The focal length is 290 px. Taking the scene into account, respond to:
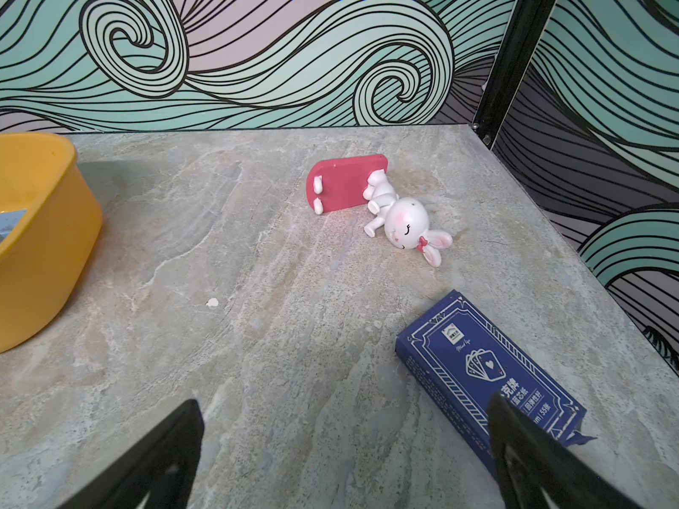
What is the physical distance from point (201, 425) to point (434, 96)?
47.6 cm

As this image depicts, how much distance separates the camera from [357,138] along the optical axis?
38.5cm

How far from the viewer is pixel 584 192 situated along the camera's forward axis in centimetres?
32.0

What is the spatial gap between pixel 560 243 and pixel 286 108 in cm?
37.6

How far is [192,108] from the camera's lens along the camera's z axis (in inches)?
15.77

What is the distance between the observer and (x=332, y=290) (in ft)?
0.75

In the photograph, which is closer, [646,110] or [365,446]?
[365,446]

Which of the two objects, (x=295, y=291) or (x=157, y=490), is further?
(x=295, y=291)

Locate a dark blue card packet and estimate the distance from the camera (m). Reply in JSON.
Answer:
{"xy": [483, 366], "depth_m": 0.177}

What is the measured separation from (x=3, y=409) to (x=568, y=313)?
382 mm

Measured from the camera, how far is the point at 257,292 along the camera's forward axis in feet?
0.73

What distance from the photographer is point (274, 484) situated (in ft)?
0.49

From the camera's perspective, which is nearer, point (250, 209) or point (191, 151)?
point (250, 209)

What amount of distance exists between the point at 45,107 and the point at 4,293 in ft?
1.19

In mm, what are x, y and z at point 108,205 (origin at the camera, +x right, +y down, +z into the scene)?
(-219, -43, 268)

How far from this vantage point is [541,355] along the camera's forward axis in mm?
208

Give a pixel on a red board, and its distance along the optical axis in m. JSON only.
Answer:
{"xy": [345, 184], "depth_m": 0.270}

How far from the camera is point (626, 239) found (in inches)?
11.03

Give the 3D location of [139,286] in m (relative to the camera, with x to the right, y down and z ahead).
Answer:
(-0.152, 0.023, 0.216)
